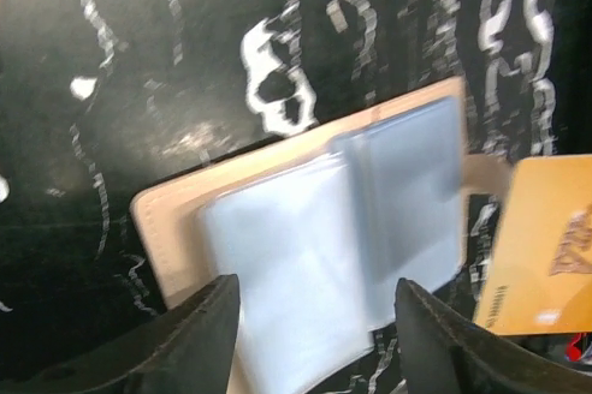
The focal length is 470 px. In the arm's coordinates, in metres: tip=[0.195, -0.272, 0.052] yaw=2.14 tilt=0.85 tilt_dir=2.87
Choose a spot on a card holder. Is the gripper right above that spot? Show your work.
Card holder: at (280, 232)
Where the gripper would land: (265, 260)
Gap right in the picture ≈ 0.007 m
Gap up in the picture ≈ 0.010 m
Picture right, in the arm's axes = (cos(yaw), sin(yaw)) = (cos(2.14), sin(2.14)) = (-0.539, 0.842)
Picture up, in the arm's axes = (-sin(yaw), cos(yaw)) = (-0.842, -0.539)
Move = gap right × picture right + gap up × picture up = 0.007 × (-0.539, 0.842) + 0.010 × (-0.842, -0.539) = (-0.012, 0.001) m
Goal = tip + move = (0.195, -0.272) + (-0.012, 0.001) = (0.183, -0.271) m
Length of the move = √((-0.012)² + 0.001²) = 0.012 m
Lined up (within 0.02 m)? 0.012 < 0.02, so yes
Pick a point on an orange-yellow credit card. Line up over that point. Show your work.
Orange-yellow credit card: at (578, 208)
Where the gripper would land: (265, 260)
Gap right in the picture ≈ 0.064 m
Gap up in the picture ≈ 0.026 m
Picture right, in the arm's axes = (cos(yaw), sin(yaw)) = (cos(2.14), sin(2.14)) = (-0.539, 0.842)
Picture up, in the arm's axes = (-sin(yaw), cos(yaw)) = (-0.842, -0.539)
Move = gap right × picture right + gap up × picture up = 0.064 × (-0.539, 0.842) + 0.026 × (-0.842, -0.539) = (-0.056, 0.040) m
Goal = tip + move = (0.195, -0.272) + (-0.056, 0.040) = (0.139, -0.232) m
Length of the move = √((-0.056)² + 0.040²) = 0.069 m
Lined up to begin with (within 0.02 m)? 0.069 ≥ 0.02, so no
